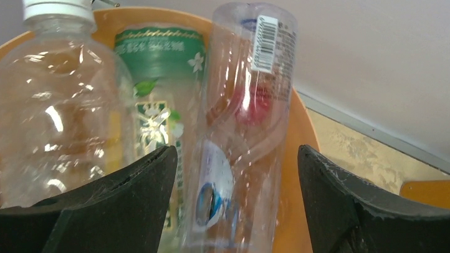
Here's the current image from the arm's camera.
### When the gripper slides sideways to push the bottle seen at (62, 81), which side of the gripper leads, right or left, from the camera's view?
left

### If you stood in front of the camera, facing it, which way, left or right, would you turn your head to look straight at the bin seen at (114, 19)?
right

